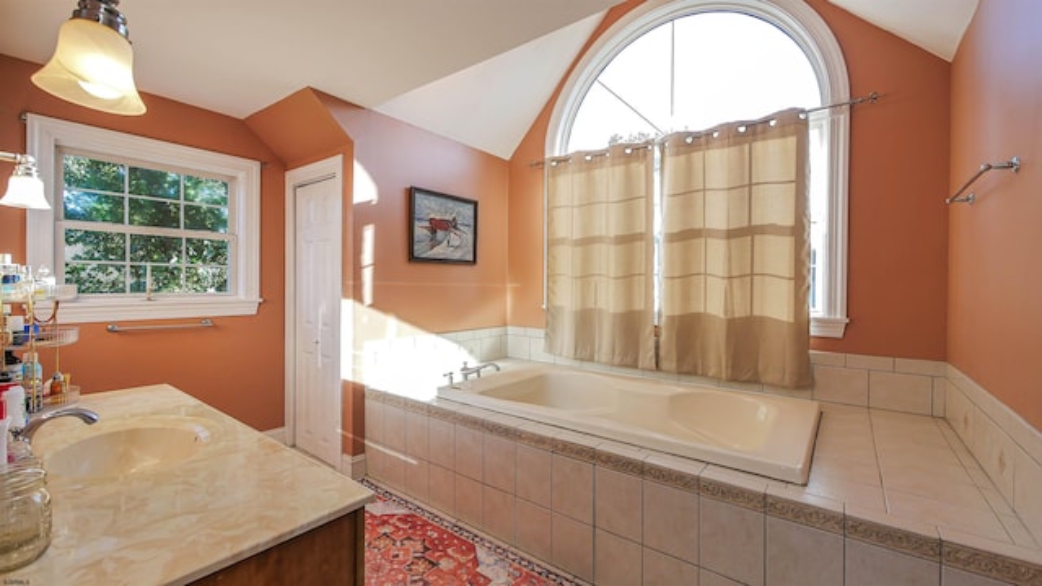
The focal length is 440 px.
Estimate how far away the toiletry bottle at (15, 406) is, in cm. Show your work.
Edge pixels: (12, 384), (23, 427)
Real span ≈ 9.0 cm
Apparent span = sqrt((23 - 12)^2 + (427 - 384)^2) = 44 px
Distance = focal length * real span / apparent span = 440 * 9.0 / 44 = 90.0 cm
